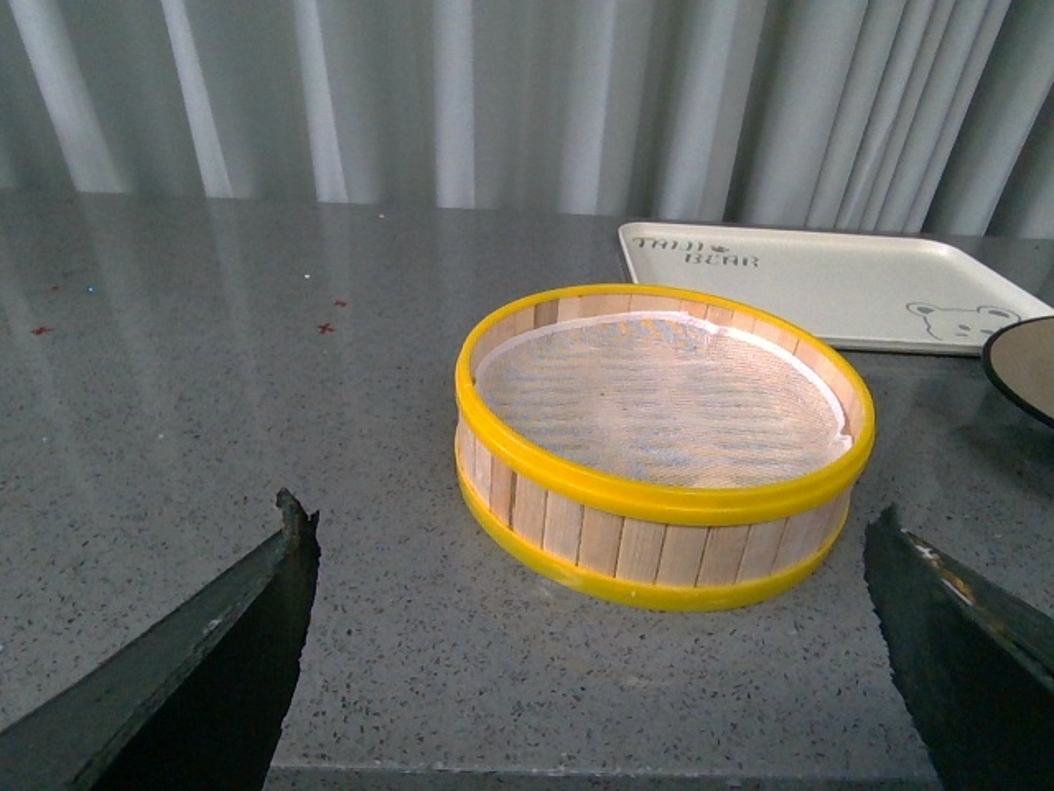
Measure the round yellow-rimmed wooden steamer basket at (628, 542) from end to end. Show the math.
True size ≈ 20.1 cm
Opposite edges: (455, 447), (872, 447)
Size in pixels = 872 - 455 = 417 px
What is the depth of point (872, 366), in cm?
50.7
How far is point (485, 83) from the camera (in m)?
0.722
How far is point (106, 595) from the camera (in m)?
0.289
